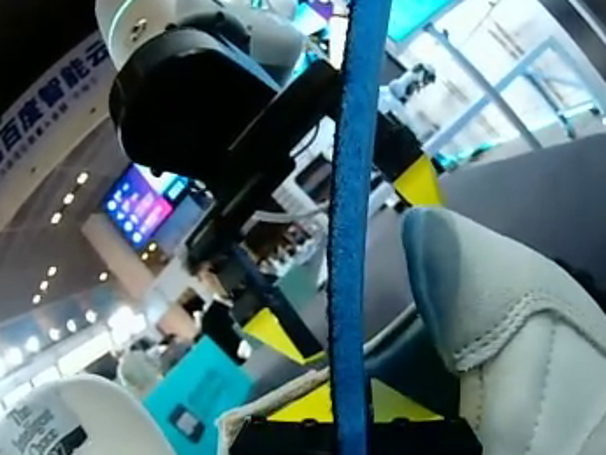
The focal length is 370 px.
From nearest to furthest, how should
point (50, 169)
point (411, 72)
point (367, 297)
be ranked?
1. point (367, 297)
2. point (411, 72)
3. point (50, 169)

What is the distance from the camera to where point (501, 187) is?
471 millimetres

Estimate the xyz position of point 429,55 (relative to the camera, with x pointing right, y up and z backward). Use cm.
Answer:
(112.4, 162.2, -305.3)

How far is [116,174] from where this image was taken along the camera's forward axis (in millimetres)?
6602

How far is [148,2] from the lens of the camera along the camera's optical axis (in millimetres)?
219

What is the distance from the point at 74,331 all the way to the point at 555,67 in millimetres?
7800

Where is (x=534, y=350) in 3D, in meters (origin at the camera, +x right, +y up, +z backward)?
(0.056, -0.030, -0.074)

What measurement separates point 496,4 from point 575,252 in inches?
136.47

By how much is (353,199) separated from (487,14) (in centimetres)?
381.1

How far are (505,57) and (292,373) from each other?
12.353 feet

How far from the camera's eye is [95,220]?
6.602 metres

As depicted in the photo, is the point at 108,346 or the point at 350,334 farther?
the point at 108,346

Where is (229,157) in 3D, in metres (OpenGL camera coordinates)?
(-0.041, 0.038, -0.199)

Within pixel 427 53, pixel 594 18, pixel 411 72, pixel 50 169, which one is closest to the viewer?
pixel 594 18

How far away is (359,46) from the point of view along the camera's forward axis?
0.204 ft

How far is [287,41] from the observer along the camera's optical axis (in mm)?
335

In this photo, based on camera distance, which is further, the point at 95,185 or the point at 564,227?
the point at 95,185

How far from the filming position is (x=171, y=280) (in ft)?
20.021

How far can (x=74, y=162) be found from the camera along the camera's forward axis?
19.728 feet

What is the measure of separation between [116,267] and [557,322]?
738.9cm

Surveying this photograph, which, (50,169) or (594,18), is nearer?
(594,18)

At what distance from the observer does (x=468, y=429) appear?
0.240 feet

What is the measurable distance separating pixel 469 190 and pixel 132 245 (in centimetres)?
691.5
